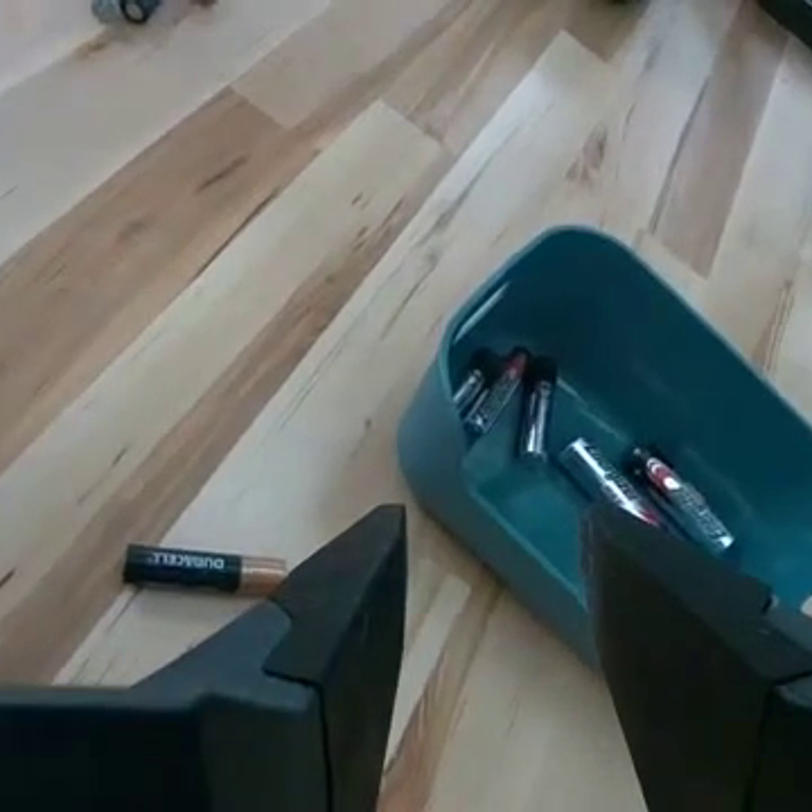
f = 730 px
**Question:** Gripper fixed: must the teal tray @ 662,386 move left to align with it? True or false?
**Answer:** true

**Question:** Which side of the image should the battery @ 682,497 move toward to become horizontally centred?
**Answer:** left

